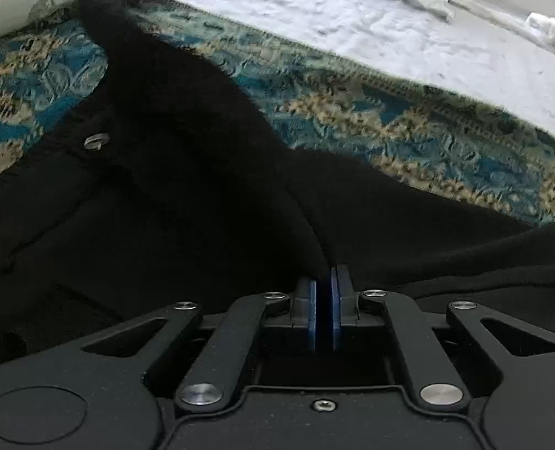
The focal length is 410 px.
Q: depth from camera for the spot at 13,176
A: 20.5 cm
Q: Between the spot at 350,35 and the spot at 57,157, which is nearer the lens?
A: the spot at 57,157
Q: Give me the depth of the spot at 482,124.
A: 35.3 cm
